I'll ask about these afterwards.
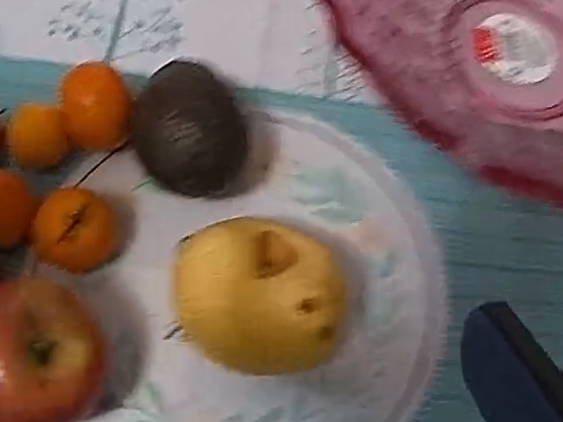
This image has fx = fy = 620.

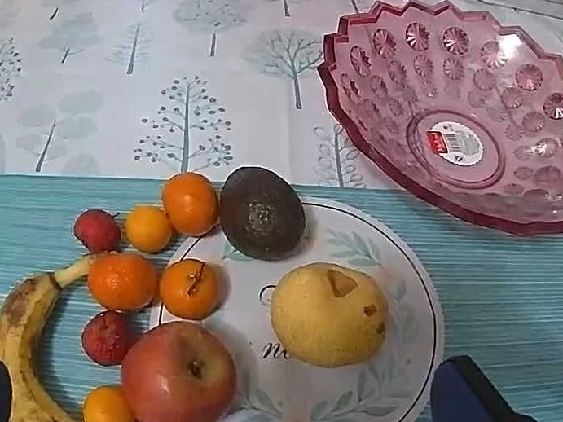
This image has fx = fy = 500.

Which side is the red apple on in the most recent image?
left
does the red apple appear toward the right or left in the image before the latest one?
left
